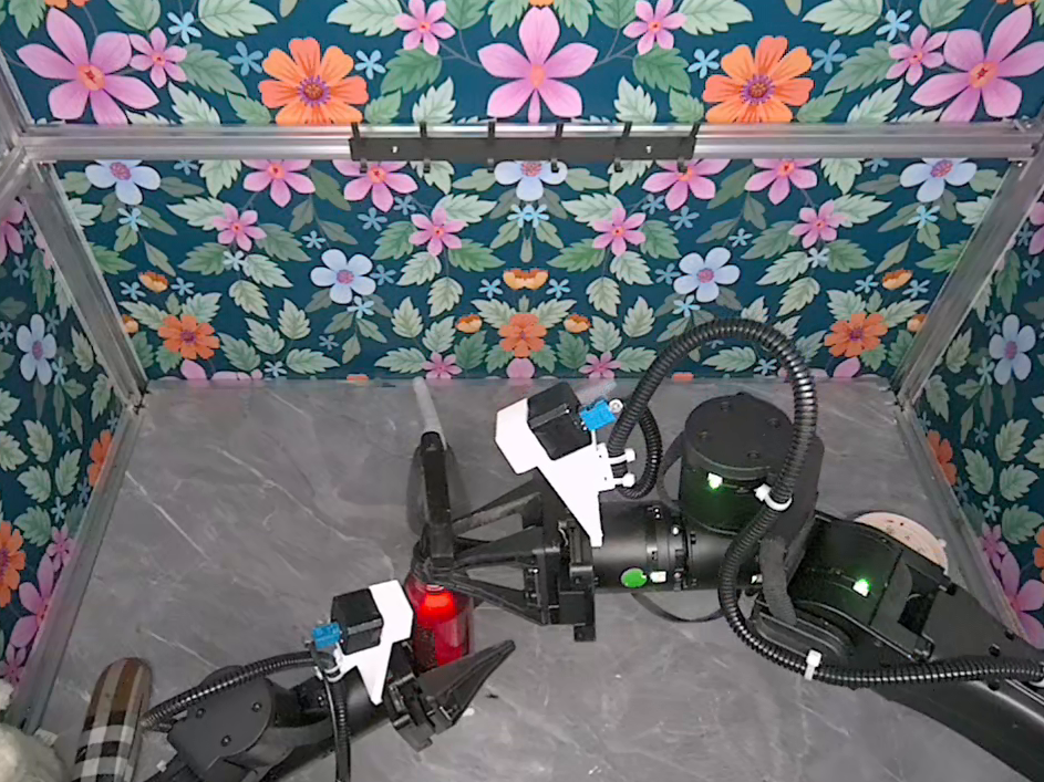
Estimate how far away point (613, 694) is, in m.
0.925
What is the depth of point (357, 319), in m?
1.178
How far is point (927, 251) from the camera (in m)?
1.092
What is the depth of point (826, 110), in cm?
94.0
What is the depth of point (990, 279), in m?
1.076
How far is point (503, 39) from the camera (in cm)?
87.6
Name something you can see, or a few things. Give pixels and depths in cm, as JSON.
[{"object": "black hook rail", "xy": [422, 149], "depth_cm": 93.0}, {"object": "plaid cylinder pouch", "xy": [103, 770], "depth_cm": 83.5}]
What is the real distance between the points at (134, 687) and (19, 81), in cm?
69.1
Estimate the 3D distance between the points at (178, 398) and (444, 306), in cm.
43.1
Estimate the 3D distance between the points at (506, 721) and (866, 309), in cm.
77.7
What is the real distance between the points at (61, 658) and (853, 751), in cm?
90.6
